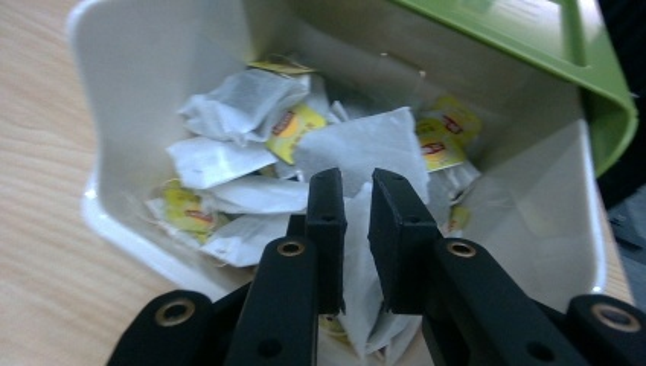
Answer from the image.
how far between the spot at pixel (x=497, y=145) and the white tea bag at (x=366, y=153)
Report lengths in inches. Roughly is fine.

3 in

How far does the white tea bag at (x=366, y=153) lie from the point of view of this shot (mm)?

The camera is 144 mm from the white tea bag at (x=366, y=153).

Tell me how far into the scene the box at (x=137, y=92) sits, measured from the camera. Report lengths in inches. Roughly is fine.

Estimated at 4 in.

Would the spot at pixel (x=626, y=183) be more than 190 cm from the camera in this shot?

No.

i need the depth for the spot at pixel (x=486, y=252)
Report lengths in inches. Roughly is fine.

The spot at pixel (x=486, y=252) sits about 3 in away.

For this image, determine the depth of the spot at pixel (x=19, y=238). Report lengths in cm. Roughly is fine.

The depth is 16 cm.

